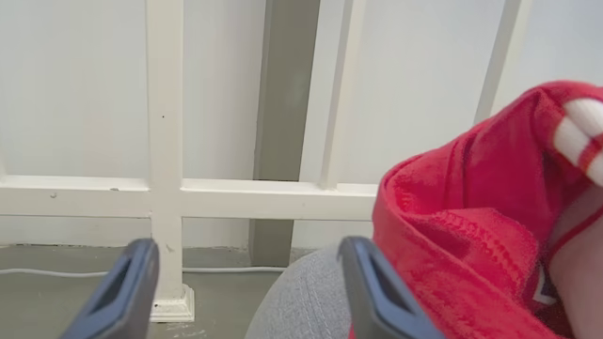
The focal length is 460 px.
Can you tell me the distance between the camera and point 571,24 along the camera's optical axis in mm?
874

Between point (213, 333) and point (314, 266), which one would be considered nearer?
point (314, 266)

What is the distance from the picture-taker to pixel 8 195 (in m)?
0.50

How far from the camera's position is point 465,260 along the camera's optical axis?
0.14 meters

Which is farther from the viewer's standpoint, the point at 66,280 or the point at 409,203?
the point at 66,280

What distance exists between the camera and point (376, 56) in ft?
2.66

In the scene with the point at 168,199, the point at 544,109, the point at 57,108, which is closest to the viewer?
the point at 544,109

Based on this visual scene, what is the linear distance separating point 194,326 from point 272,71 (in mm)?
398

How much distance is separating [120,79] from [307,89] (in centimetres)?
30.3

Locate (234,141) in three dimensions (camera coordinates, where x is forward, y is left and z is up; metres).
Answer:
(0.830, 0.121, 0.050)

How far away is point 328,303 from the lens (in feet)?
0.84

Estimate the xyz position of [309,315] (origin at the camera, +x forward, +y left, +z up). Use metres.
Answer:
(0.254, -0.005, -0.082)

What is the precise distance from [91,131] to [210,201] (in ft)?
1.07

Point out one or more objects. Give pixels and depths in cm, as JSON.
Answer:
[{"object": "white railing", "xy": [162, 66], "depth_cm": 50.3}]

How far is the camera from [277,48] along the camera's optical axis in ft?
2.35

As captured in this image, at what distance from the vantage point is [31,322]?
0.55m

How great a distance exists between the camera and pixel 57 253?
2.344 feet

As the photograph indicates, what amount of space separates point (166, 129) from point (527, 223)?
1.449 ft
